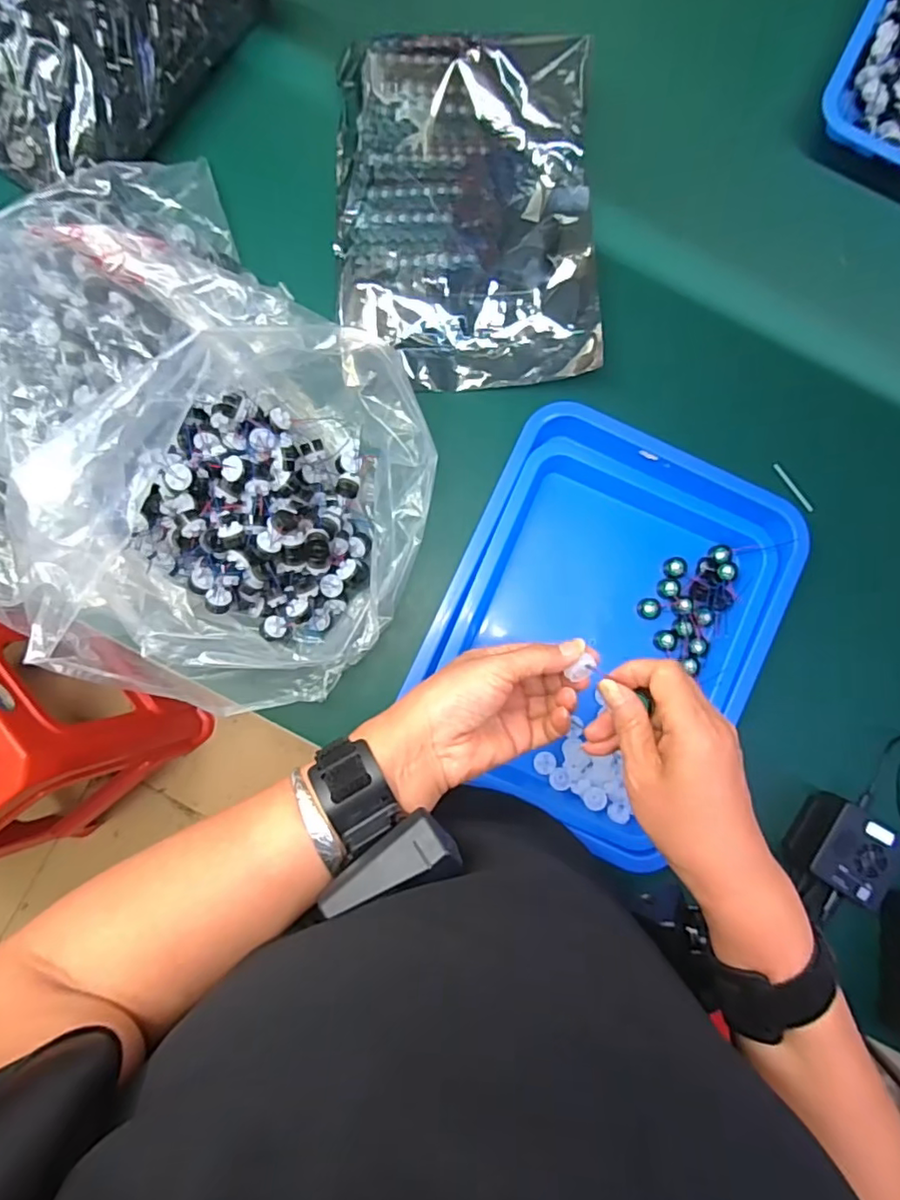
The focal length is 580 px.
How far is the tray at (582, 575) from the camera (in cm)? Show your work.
Endpoints: (686, 453), (525, 801)
Actual span ~ 37.4 cm
Span in pixels = sqrt((686 - 525)**2 + (801 - 453)**2) = 383 px
Depth = focal length * actual span / span in pixels = 580 * 37.4 / 383 = 56.6 cm
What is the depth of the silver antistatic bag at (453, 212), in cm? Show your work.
Endpoints: (462, 33), (462, 391)
Actual span ~ 35.2 cm
Span in pixels = 391 - 33 = 358 px
Depth = focal length * actual span / span in pixels = 580 * 35.2 / 358 = 57.0 cm
